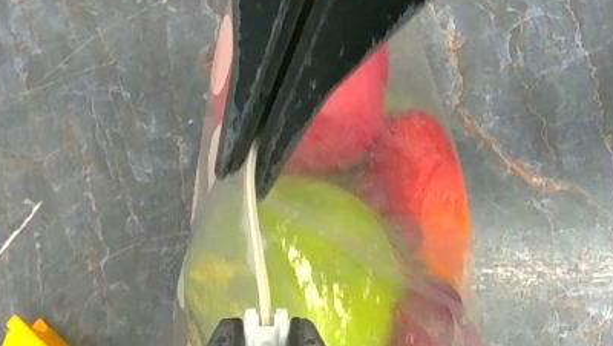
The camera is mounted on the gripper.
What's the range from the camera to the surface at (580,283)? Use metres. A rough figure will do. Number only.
0.36

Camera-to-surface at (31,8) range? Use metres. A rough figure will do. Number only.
0.45

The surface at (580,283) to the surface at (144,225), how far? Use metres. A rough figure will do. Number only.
0.25

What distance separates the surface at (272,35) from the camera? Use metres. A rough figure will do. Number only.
0.12

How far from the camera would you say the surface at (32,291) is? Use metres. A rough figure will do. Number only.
0.39

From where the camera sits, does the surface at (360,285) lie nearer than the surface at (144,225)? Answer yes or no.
Yes.

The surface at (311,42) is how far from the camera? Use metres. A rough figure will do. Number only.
0.12

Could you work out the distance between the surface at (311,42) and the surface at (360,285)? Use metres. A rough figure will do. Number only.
0.09

